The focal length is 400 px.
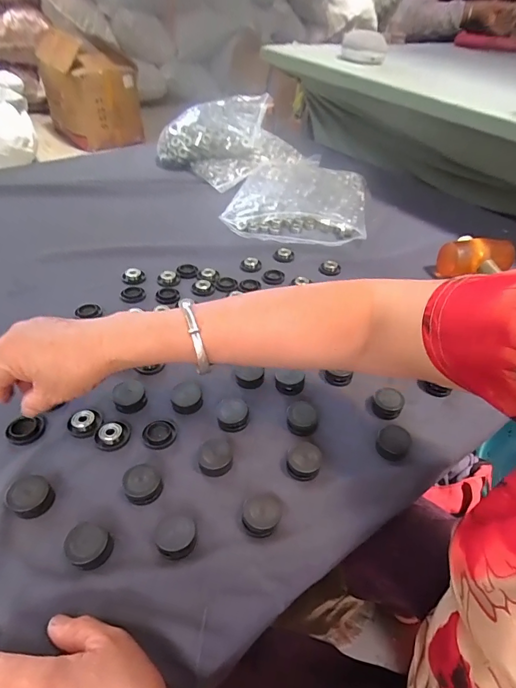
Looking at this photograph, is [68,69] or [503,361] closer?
[503,361]

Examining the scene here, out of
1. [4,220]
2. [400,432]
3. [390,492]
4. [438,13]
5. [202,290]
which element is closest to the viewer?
[390,492]

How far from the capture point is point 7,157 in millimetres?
1904

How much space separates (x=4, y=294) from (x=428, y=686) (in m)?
0.649

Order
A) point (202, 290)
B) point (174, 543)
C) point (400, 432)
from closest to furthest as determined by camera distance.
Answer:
point (174, 543), point (400, 432), point (202, 290)

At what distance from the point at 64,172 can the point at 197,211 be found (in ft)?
0.954

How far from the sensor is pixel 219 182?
84.0cm

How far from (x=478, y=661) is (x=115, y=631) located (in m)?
0.238

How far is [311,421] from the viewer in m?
0.401

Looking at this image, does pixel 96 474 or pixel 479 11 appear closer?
pixel 96 474

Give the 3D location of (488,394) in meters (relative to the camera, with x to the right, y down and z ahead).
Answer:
(0.157, 0.035, 0.261)

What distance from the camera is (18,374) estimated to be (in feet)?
1.044

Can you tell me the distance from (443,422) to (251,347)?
23.8cm

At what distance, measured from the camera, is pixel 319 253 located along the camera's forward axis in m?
0.677

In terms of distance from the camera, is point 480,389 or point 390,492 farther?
point 390,492

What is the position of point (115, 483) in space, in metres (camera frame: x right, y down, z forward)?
(-0.131, 0.131, 0.366)

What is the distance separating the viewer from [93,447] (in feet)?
1.283

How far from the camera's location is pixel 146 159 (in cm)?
92.7

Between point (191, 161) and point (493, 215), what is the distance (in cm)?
65.1

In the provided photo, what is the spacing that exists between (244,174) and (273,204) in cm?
16.5

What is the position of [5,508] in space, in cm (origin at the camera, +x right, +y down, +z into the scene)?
(-21.6, 14.3, 34.3)

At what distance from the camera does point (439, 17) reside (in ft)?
4.981

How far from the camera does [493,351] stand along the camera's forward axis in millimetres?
235
